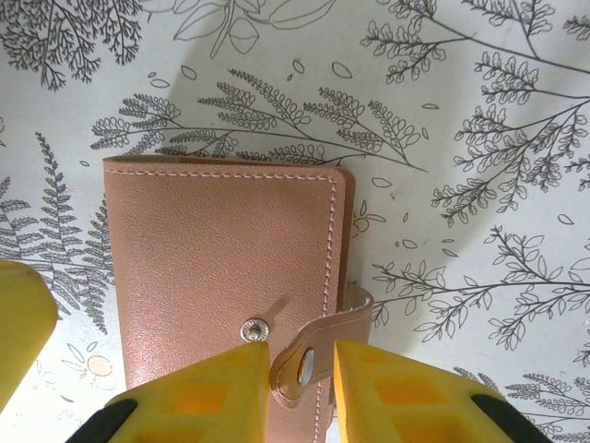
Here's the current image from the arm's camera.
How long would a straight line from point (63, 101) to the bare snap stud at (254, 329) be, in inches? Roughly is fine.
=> around 4 in
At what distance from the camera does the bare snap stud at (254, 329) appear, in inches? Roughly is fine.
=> around 4 in
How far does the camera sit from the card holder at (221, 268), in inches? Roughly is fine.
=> around 4 in
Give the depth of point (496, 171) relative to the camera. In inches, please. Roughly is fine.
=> around 4 in
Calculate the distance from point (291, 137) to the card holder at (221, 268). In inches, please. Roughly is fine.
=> around 2 in
